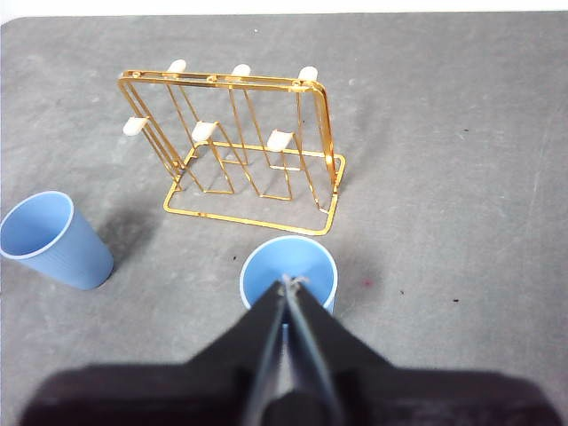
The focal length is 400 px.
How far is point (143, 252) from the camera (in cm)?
50.3
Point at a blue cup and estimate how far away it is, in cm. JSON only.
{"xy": [59, 239], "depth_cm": 40.2}
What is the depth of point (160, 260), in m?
0.492
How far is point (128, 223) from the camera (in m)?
0.532
